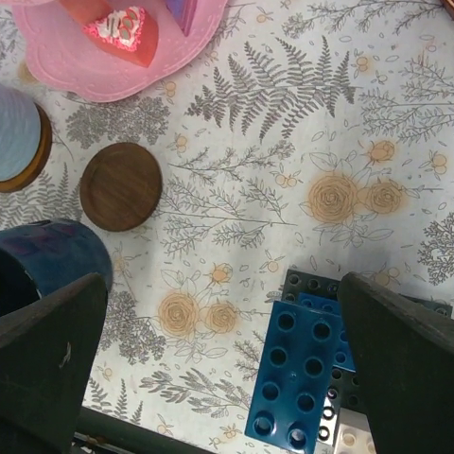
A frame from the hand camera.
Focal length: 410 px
Operator: In which direction, left or right, would the brown saucer at [121, 179] need to slide to be horizontally centred in this wrist-camera image?
Robot: right
Operator: Does the brown saucer at [121, 179] come in wider than 0.12 m? Yes or no?
Robot: no
